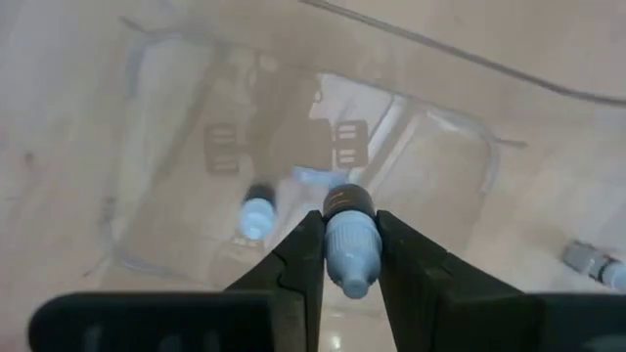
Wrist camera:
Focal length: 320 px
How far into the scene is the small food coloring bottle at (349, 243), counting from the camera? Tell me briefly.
Approximately 3.2 inches.

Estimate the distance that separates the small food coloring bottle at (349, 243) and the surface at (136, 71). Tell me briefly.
Estimated: 5.9 inches.

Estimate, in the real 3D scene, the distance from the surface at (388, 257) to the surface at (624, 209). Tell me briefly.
9.4 inches or so.

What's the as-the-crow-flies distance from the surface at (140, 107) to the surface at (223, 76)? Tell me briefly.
About 1.9 inches, straight-line.

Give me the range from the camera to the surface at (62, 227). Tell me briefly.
Roughly 7.1 inches from the viewpoint.

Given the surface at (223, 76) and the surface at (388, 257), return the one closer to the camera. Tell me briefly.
It looks like the surface at (388, 257) is nearer.

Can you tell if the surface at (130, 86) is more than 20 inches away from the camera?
No

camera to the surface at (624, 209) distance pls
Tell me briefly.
8.7 inches, roughly.

